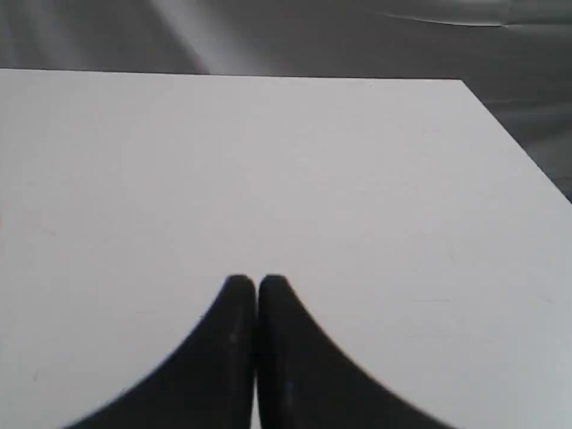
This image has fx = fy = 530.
The image puts the surface at (449, 40) at a depth of 92.8 cm.
From where the picture was taken, the surface at (263, 181) is about 48.6 cm away.
The surface at (242, 86) lies at roughly 66.3 cm from the camera.
In camera coordinates, the surface at (63, 27) has a depth of 86.0 cm.
Along the camera's viewing axis, the surface at (307, 19) is 89.1 cm out.
The additional distance from the camera to the surface at (354, 108), beyond the surface at (507, 233), is 17.6 cm.
The estimated distance from the surface at (242, 86) to the surface at (307, 19) is 29.5 cm.
The direct distance between the surface at (507, 233) and the surface at (263, 181) works out to 21.4 cm.
